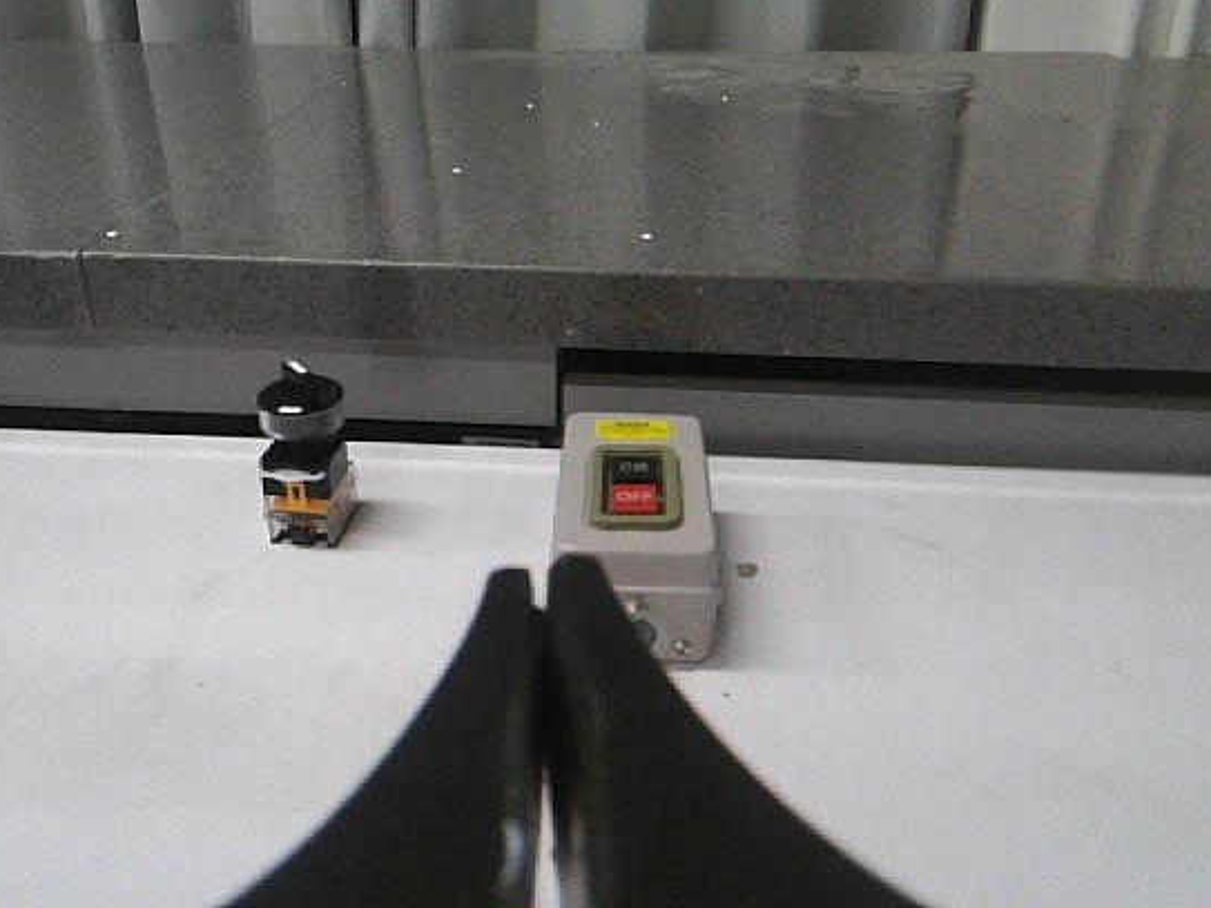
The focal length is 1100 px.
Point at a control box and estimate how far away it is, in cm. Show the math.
Position in the image: (636, 541)
Opposite edges: (554, 539), (717, 539)
Apparent span = 717 − 554 = 163 px
Physical span ≈ 5.6 cm
Distance = focal length × physical span / apparent span = 1100 × 5.6 / 163 = 37.8 cm
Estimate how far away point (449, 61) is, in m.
0.989
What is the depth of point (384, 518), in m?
0.479
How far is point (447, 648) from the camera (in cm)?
40.2
